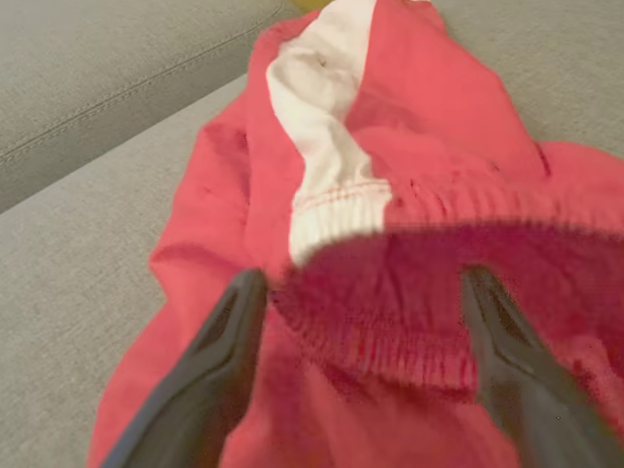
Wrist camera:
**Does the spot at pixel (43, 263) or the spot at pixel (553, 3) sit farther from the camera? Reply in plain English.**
The spot at pixel (553, 3).

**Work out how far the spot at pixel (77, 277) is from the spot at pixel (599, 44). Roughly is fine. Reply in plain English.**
approx 279 mm

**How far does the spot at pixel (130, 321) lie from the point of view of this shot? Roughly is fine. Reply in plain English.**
Somewhere near 188 mm.

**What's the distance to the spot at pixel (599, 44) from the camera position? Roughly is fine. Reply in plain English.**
244 mm from the camera.

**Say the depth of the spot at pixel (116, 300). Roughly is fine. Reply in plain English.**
It's about 198 mm away.

